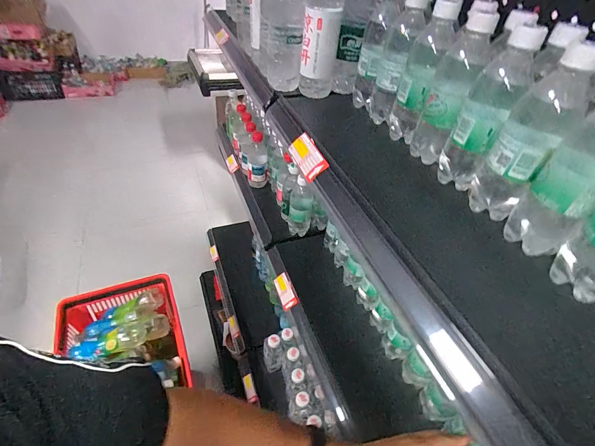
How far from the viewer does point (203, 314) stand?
6.351ft

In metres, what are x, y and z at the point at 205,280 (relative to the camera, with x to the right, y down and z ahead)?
(-0.530, 0.332, 1.876)

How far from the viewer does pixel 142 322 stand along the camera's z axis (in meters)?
0.946

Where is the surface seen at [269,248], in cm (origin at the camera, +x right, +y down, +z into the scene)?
(-7.4, 6.7, 86.7)

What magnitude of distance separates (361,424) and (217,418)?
328mm

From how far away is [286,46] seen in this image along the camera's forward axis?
1.875 feet

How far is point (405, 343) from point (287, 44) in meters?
0.581

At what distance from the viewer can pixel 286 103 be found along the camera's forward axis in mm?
604

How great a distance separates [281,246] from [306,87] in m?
0.422

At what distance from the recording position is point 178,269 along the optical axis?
2.219 metres

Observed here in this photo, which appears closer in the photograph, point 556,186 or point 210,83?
point 556,186

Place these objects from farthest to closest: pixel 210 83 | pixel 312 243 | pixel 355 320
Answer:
pixel 210 83 → pixel 312 243 → pixel 355 320

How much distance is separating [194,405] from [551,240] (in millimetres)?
463

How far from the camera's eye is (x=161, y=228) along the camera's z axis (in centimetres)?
234.7

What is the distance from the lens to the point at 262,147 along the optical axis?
986mm

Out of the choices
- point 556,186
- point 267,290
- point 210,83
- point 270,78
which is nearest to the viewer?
point 556,186

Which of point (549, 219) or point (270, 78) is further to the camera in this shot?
point (270, 78)

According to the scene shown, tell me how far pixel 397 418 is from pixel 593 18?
2.129 ft

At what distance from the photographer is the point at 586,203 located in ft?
0.968

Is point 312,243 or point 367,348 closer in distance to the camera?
point 367,348

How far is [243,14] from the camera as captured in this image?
72.6cm

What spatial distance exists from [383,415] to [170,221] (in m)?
2.040

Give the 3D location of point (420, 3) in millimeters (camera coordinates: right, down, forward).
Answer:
(167, -298, 440)
